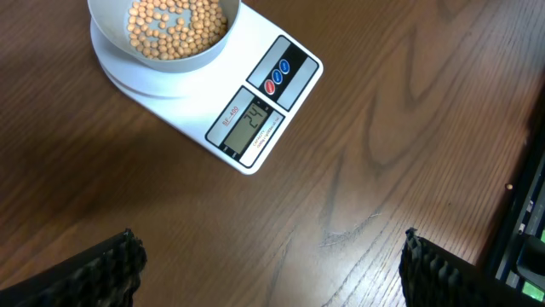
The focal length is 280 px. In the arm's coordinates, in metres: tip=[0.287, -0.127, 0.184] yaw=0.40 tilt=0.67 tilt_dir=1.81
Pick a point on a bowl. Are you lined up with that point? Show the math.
Bowl: at (112, 29)
Going straight down, the gripper lands at: (249, 225)
Gap right in the picture ≈ -0.122 m
Gap up in the picture ≈ 0.161 m
Picture right, in the arm's axes = (cos(yaw), sin(yaw)) = (cos(0.40), sin(0.40)) = (0.921, 0.389)
Picture up, in the arm's axes = (-sin(yaw), cos(yaw)) = (-0.389, 0.921)
Move = gap right · picture right + gap up · picture up = -0.122 · (0.921, 0.389) + 0.161 · (-0.389, 0.921) = (-0.175, 0.101) m
New position = tip + move = (0.287, -0.127) + (-0.175, 0.101) = (0.112, -0.026) m
Distance to move = √((-0.175)² + 0.101²) = 0.202 m
Lined up (within 0.02 m)? 0.202 ≥ 0.02, so no
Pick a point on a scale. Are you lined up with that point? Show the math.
Scale: at (230, 102)
Going straight down, the gripper lands at: (249, 225)
Gap right in the picture ≈ -0.024 m
Gap up in the picture ≈ 0.120 m
Picture right, in the arm's axes = (cos(yaw), sin(yaw)) = (cos(0.40), sin(0.40)) = (0.921, 0.389)
Picture up, in the arm's axes = (-sin(yaw), cos(yaw)) = (-0.389, 0.921)
Move = gap right · picture right + gap up · picture up = -0.024 · (0.921, 0.389) + 0.120 · (-0.389, 0.921) = (-0.069, 0.101) m
New position = tip + move = (0.287, -0.127) + (-0.069, 0.101) = (0.218, -0.026) m
Distance to move = √((-0.069)² + 0.101²) = 0.122 m
Lined up (within 0.02 m)? 0.122 ≥ 0.02, so no
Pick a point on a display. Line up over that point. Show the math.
Display: at (241, 135)
Going straight down, the gripper lands at: (249, 225)
Gap right in the picture ≈ -0.011 m
Gap up in the picture ≈ 0.088 m
Picture right, in the arm's axes = (cos(yaw), sin(yaw)) = (cos(0.40), sin(0.40)) = (0.921, 0.389)
Picture up, in the arm's axes = (-sin(yaw), cos(yaw)) = (-0.389, 0.921)
Move = gap right · picture right + gap up · picture up = -0.011 · (0.921, 0.389) + 0.088 · (-0.389, 0.921) = (-0.044, 0.077) m
New position = tip + move = (0.287, -0.127) + (-0.044, 0.077) = (0.243, -0.050) m
Distance to move = √((-0.044)² + 0.077²) = 0.089 m
Lined up before moving (within 0.02 m)? 0.089 ≥ 0.02, so no
